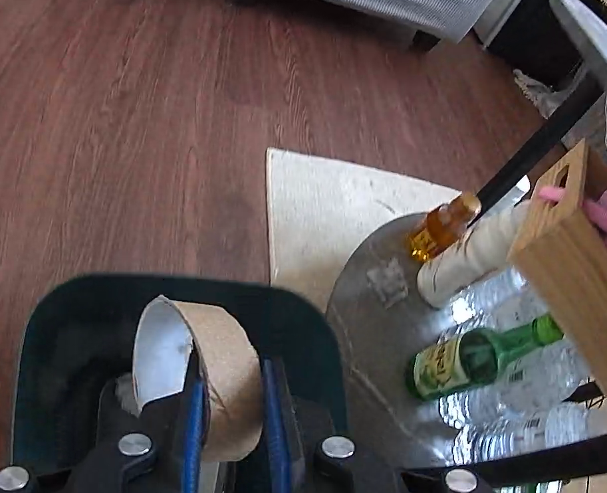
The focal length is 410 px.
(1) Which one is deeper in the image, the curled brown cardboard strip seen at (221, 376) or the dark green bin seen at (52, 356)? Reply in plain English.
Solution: The dark green bin is more distant.
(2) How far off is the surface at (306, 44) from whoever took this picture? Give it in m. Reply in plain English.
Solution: Roughly 0.947 m from the viewpoint.
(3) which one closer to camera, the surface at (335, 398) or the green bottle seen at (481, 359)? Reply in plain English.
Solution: Looks like the surface at (335, 398).
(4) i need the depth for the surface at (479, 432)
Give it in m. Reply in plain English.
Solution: Looks like 0.425 m.
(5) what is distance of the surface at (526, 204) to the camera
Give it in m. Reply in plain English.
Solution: The depth is 0.381 m.
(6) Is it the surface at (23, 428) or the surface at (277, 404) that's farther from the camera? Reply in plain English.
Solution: The surface at (23, 428) is more distant.
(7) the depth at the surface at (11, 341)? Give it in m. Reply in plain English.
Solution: It's 0.433 m away.
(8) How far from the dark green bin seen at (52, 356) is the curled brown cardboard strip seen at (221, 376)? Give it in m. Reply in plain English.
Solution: They're about 0.228 m apart.
